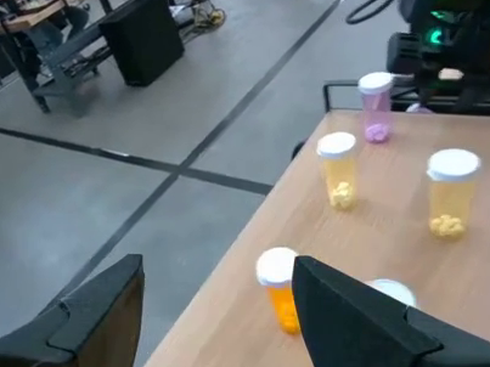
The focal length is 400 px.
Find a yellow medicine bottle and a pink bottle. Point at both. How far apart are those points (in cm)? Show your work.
Yellow medicine bottle: pixel (452, 164), depth ~ 23.9 cm
Pink bottle: pixel (375, 85), depth ~ 33.4 cm
Gap across the image ~ 7.8 cm
Depth gap = 33.4 - 23.9 = 9.5 cm
Straight-line distance = sqrt(gap across the image**2 + depth gap**2) = sqrt(7.8**2 + 9.5**2) = 12.3 cm
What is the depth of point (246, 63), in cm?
287.4
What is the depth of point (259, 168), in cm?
196.0
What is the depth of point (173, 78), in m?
3.15
